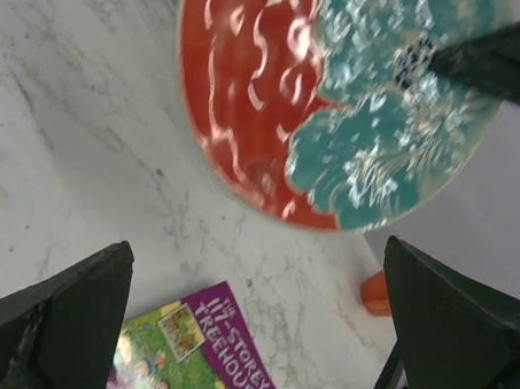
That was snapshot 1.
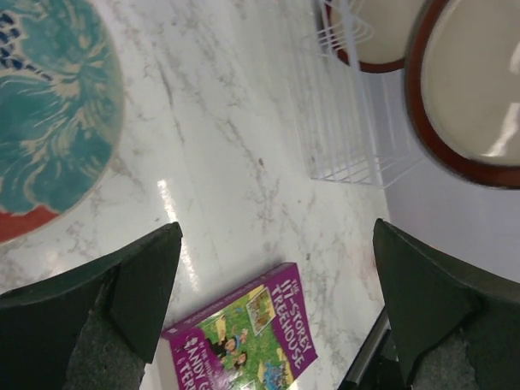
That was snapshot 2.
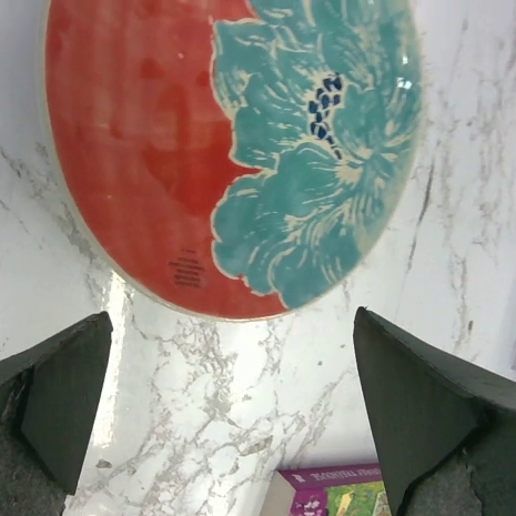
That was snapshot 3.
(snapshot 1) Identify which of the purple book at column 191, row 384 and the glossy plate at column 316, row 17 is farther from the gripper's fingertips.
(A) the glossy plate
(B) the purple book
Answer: B
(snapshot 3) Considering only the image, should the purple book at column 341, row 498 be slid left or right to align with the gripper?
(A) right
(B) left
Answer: B
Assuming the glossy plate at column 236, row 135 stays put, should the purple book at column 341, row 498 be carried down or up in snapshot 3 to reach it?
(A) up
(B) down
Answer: A
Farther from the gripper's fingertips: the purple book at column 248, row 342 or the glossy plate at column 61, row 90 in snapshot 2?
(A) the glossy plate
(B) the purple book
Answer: B
